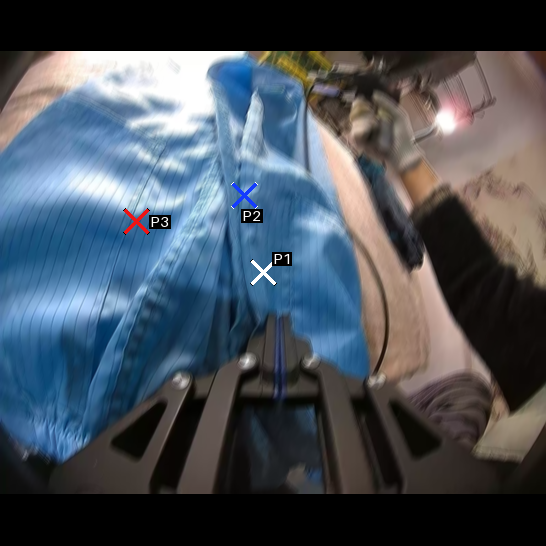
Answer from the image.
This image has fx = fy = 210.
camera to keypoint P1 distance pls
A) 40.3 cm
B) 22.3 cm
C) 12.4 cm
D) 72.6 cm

C)

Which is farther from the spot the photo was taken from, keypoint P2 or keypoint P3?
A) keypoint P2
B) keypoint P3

A)

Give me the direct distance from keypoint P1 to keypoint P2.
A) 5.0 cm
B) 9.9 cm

A)

